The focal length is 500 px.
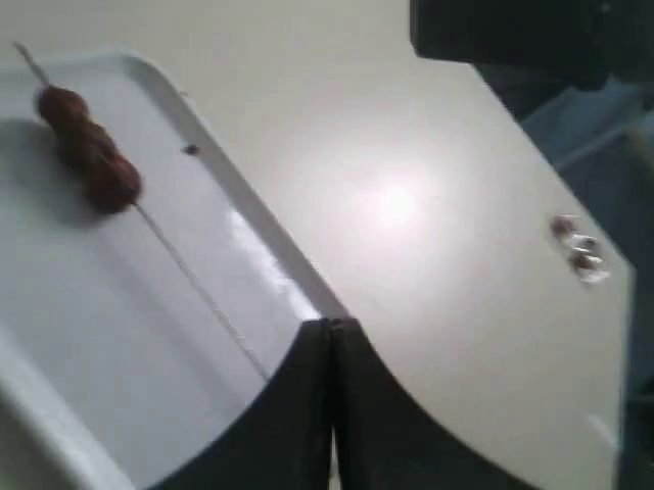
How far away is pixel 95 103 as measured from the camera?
32.3cm

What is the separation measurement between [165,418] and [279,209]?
16.3cm

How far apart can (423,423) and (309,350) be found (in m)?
0.030

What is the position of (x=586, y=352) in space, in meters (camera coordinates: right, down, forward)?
(0.269, 0.135, 0.524)

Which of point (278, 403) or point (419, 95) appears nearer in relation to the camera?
point (278, 403)

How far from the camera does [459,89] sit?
675 mm

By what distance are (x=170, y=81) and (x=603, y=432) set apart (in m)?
0.486

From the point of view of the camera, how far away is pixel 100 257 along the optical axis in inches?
10.35

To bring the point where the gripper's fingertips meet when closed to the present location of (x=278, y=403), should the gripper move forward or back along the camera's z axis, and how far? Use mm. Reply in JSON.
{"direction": "back", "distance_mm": 39}

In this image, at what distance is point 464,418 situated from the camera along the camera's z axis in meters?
0.371

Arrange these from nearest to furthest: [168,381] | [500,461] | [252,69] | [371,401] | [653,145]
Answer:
[371,401]
[168,381]
[500,461]
[252,69]
[653,145]

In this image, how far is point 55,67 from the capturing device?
317mm

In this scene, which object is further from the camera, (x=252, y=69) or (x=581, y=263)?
(x=581, y=263)

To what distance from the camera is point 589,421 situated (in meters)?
0.466

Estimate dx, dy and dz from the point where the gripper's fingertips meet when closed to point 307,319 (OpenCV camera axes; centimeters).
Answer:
(-1.3, 3.1, 20.8)

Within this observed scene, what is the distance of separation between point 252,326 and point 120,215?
9.8 cm

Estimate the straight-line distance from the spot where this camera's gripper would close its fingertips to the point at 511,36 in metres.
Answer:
0.148

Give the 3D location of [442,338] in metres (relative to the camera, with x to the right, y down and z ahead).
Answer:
(0.094, 0.092, 0.401)

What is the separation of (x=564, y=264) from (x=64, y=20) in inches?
21.91

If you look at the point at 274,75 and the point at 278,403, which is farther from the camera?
the point at 274,75

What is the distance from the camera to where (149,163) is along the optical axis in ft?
1.063

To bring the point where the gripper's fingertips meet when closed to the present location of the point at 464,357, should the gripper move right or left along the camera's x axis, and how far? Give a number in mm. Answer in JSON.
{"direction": "right", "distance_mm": 110}

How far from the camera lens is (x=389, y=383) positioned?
8.6cm

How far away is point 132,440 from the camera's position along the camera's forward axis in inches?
9.14

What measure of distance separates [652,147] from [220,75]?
2210mm

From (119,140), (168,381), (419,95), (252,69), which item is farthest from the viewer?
(419,95)

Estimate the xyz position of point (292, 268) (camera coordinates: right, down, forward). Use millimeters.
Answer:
(-22, 32, 340)
